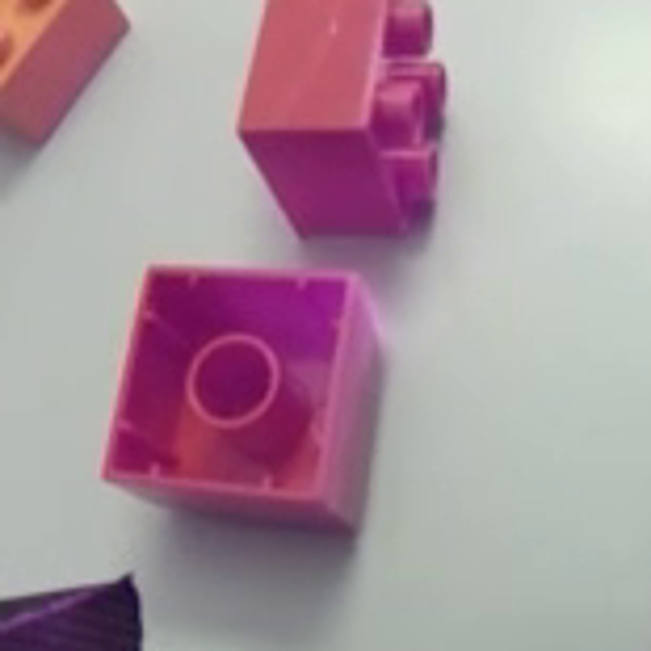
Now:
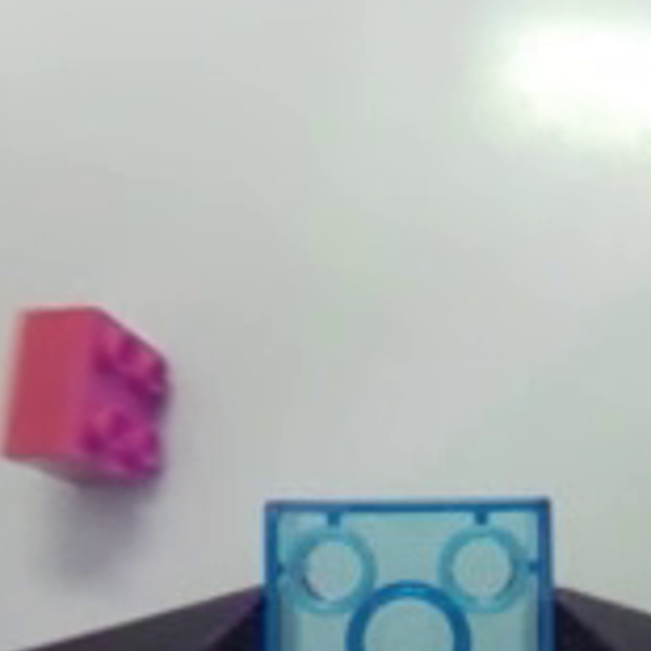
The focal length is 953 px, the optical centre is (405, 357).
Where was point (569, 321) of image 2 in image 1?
out of view
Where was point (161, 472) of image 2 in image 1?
[433, 222]
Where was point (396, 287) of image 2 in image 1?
out of view
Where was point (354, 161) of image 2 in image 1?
out of view
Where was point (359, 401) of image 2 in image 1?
out of view
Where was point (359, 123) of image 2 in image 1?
out of view
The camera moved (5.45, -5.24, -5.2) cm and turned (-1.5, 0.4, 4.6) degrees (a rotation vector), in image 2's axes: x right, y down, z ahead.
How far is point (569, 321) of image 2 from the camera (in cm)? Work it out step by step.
In image 1: out of view, so can't triangulate
Depth ~ 19.8 cm
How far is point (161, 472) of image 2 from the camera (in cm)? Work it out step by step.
In image 1: (433, 222)
Lens distortion: too large to triangulate
Depth ~ 20.5 cm
